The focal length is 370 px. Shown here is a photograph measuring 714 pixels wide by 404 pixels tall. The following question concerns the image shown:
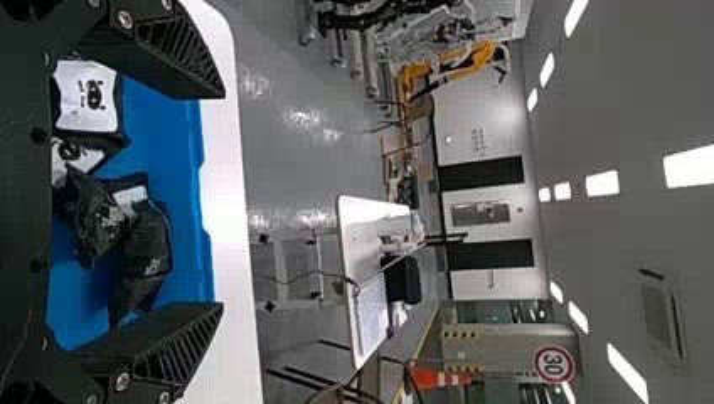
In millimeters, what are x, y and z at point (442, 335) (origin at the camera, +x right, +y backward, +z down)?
(1813, -7797, 2907)

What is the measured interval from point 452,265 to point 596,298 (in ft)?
10.291

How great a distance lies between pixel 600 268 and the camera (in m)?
5.162

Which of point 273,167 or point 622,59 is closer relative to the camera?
point 273,167

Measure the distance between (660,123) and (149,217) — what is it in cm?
410.1

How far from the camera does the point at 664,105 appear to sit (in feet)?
10.151

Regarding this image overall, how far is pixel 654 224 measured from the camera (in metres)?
3.475

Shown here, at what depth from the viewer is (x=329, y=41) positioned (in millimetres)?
3314

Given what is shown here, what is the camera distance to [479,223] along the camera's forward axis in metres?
7.974

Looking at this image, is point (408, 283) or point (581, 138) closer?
point (408, 283)

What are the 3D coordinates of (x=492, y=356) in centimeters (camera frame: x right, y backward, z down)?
(277.9, -745.8, 320.6)

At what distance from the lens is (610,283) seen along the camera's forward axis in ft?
15.796

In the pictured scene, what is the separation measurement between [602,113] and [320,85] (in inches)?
143.36

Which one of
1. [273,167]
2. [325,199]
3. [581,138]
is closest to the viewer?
[273,167]

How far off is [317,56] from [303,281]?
184.9cm

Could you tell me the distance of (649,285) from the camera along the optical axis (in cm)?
363.6

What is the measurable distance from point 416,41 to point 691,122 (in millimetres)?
3211

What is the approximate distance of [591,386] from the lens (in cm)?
617.2

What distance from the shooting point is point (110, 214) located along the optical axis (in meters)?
0.339

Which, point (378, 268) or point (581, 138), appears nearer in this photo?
point (378, 268)

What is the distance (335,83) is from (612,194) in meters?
3.635

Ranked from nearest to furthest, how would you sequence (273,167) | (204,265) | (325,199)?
1. (204,265)
2. (273,167)
3. (325,199)

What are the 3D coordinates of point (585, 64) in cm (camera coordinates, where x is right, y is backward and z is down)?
(306.2, -485.6, -183.2)
